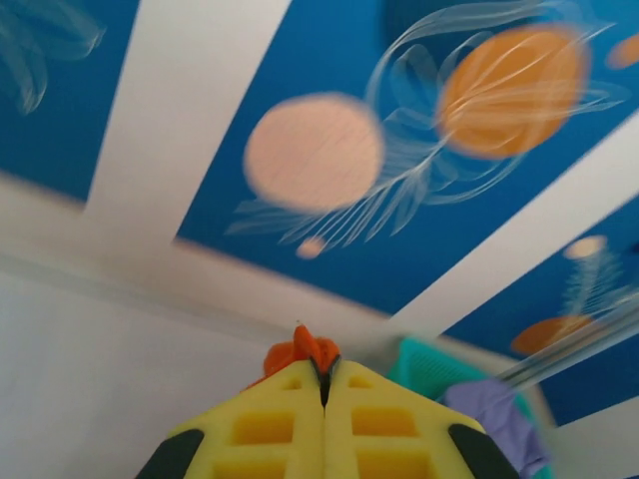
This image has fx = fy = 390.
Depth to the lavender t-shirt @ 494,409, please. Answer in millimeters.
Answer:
In this image, the depth of the lavender t-shirt @ 494,409 is roughly 809 millimeters.
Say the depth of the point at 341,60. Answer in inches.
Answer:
Looking through the camera, the point at 341,60 is about 16.5 inches away.
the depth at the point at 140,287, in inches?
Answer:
From where the picture was taken, the point at 140,287 is about 25.5 inches away.
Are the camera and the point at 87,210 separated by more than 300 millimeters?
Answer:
yes
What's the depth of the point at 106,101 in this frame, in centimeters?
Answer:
The distance between the lens and the point at 106,101 is 44.0 centimeters.
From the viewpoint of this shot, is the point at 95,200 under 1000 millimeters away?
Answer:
yes
